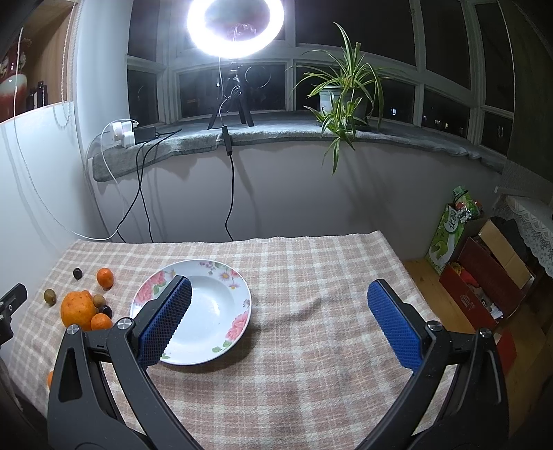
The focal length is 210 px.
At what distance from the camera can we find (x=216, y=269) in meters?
0.314

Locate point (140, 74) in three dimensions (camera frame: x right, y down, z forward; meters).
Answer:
(-0.691, -0.721, 0.714)

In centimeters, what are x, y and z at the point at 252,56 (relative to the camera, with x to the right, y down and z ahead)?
(-13.8, -88.1, 91.2)

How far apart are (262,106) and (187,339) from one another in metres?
1.196

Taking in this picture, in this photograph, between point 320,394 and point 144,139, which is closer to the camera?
point 320,394

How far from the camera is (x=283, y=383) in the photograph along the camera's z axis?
0.612 feet

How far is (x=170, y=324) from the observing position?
80 millimetres

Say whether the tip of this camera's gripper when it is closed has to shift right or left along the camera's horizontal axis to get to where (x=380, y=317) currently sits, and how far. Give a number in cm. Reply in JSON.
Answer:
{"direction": "right", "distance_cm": 5.0}

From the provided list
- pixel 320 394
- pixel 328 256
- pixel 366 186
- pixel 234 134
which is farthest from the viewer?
pixel 366 186

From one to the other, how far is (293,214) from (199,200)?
25.6 cm

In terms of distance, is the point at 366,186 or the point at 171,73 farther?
the point at 171,73

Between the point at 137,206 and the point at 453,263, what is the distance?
3.411 feet

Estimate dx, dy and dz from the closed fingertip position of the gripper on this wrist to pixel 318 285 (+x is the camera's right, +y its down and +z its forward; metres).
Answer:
(0.062, 0.069, 0.191)

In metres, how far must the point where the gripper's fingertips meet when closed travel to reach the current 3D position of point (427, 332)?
0.091

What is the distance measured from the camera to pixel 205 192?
52.7 centimetres

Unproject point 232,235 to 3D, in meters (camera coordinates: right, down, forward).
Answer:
(-0.131, 0.048, 0.599)

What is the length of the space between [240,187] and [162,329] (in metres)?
0.473

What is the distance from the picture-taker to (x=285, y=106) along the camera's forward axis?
110.6 cm

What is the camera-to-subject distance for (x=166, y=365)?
0.189 meters

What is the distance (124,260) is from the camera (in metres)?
0.352

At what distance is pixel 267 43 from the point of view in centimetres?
43.1

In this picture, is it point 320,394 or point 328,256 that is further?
point 328,256

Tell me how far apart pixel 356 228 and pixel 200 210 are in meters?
0.453

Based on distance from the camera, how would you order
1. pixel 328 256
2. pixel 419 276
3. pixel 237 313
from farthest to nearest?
pixel 419 276
pixel 328 256
pixel 237 313

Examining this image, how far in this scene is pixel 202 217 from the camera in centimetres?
56.2

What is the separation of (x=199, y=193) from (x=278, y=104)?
85.2 cm

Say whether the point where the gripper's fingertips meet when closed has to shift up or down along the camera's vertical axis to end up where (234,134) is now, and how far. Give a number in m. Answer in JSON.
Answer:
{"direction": "up", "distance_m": 0.226}
